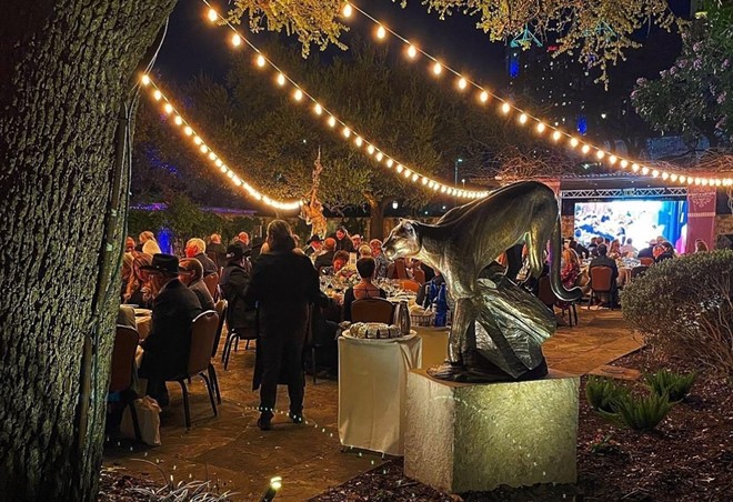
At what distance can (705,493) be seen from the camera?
3.66 m

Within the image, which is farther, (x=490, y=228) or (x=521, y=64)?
(x=521, y=64)

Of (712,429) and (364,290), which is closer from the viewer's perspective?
(712,429)

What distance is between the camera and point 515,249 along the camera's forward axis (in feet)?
13.4

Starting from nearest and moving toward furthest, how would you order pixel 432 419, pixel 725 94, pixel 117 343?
pixel 432 419, pixel 117 343, pixel 725 94

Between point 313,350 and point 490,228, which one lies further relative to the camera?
point 313,350

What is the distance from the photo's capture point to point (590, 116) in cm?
2281

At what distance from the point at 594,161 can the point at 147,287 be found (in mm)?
14647

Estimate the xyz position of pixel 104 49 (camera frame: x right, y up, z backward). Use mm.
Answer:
(-763, 588, -2004)

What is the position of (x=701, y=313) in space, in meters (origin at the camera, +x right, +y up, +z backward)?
(3.03, -0.57, -6.21)

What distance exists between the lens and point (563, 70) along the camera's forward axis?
22.4 metres

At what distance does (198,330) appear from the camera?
5.00 meters

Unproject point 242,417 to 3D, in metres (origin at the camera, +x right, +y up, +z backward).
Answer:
(-0.95, -1.28, -5.29)

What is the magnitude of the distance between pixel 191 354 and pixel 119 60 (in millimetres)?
3294

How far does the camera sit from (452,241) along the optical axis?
3.73 m

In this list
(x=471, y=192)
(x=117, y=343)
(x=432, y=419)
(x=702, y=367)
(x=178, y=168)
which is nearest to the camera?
(x=432, y=419)

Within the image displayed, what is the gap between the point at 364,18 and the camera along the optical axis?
5.97 m

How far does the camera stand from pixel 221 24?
576cm

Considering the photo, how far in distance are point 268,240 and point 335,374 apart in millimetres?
2066

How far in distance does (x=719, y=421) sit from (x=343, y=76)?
15.1 m

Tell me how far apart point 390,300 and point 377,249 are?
3.75 metres

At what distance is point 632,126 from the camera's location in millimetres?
21891

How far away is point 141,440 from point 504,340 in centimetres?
253
